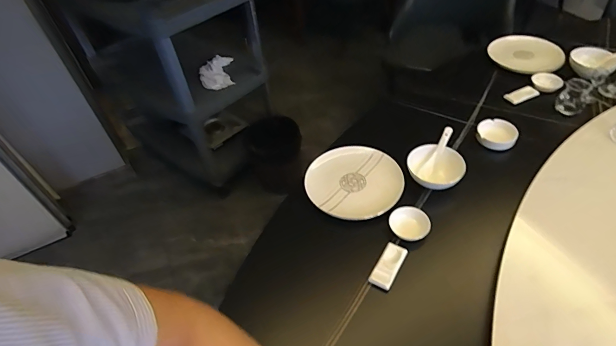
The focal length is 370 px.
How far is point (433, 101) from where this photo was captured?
3.245ft

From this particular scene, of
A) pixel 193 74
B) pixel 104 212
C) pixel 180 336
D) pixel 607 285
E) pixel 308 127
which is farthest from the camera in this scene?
pixel 308 127

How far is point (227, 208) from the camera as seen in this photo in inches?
70.99

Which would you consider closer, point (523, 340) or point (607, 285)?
point (523, 340)

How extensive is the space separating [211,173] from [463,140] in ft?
4.350

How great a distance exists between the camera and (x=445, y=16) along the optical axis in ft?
6.001

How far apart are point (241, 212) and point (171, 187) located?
443mm

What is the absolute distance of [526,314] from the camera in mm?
533

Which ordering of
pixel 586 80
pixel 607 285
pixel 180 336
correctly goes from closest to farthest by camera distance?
pixel 180 336 → pixel 607 285 → pixel 586 80

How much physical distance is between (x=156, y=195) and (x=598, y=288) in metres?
1.898

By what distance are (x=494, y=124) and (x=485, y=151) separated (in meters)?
0.070

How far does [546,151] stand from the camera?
2.542 feet

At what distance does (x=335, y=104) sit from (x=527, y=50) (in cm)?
161.8

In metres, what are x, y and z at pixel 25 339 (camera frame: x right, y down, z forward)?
(-0.141, 0.083, 0.188)

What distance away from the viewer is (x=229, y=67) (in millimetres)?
1799

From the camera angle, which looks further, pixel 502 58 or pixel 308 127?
pixel 308 127

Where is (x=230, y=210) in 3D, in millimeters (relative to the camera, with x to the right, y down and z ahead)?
(-374, 180, 1795)

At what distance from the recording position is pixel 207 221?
68.67 inches

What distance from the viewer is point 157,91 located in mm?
1865

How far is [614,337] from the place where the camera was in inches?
19.92

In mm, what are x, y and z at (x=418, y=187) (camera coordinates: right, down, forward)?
(232, 30, 764)

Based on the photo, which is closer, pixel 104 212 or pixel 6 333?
pixel 6 333

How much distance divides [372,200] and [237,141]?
4.109 ft
